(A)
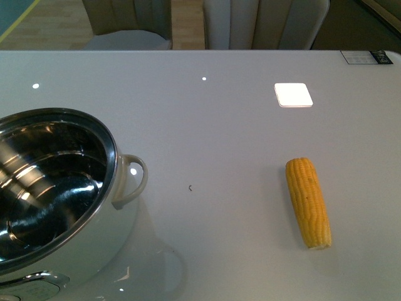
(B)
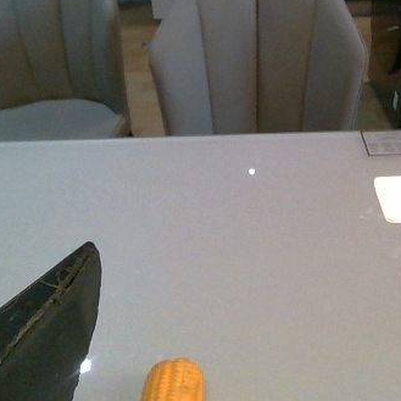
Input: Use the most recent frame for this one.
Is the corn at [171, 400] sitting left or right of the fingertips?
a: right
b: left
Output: b
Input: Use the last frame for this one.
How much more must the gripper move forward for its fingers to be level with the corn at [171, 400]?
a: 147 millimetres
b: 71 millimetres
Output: a
